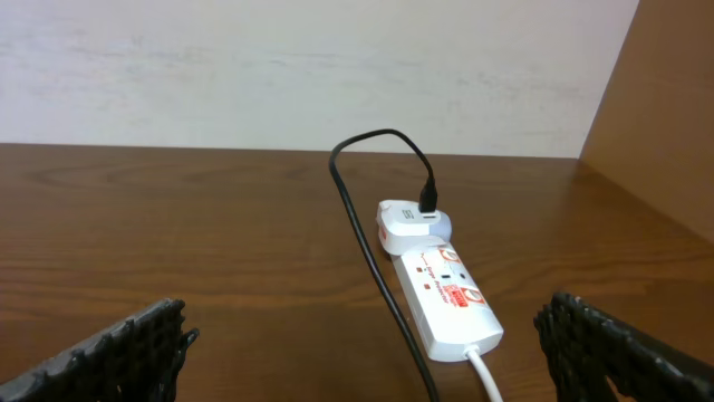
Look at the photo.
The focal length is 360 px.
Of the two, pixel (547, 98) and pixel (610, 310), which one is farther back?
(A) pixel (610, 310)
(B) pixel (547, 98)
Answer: B
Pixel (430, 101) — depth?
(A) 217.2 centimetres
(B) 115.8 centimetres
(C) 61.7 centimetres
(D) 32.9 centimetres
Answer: C
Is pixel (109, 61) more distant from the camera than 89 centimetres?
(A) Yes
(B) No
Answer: B
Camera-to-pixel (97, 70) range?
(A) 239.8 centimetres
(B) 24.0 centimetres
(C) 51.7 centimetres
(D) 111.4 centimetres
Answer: C
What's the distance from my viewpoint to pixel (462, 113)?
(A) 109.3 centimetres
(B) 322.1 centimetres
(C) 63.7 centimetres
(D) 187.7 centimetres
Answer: C
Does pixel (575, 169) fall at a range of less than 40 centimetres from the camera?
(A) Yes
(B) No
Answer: B
